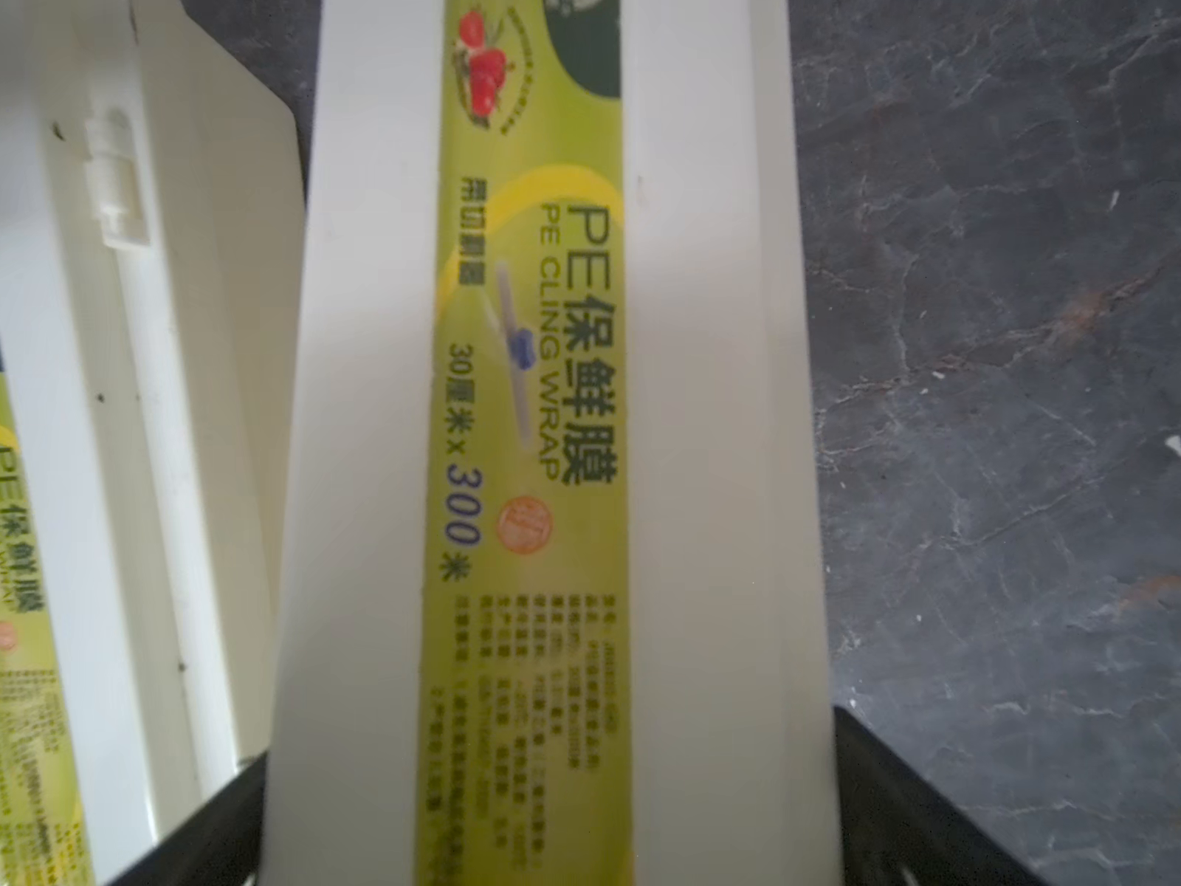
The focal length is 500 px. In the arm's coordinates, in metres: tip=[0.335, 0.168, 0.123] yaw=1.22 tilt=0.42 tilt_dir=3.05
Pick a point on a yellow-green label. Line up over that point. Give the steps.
Yellow-green label: at (528, 770)
Going straight down, the gripper lands at: (598, 726)
Offset right in the image ≈ -0.006 m
Offset up in the image ≈ 0.011 m (measured parallel to the ground, though from here the point appears below the landing spot)
Image right, in the arm's axes = (cos(yaw), sin(yaw)) = (cos(1.22), sin(1.22)) = (0.344, 0.939)
Image up, in the arm's axes = (-sin(yaw), cos(yaw)) = (-0.939, 0.344)
Move = offset right · image right + offset up · image up = -0.006 · (0.344, 0.939) + 0.011 · (-0.939, 0.344) = (-0.012, -0.002) m
Goal = tip + move = (0.335, 0.168) + (-0.012, -0.002) = (0.323, 0.166) m
Distance to move = √((-0.012)² + (-0.002)²) = 0.012 m
Lined up before the move (within 0.02 m)? 0.012 < 0.02, so yes
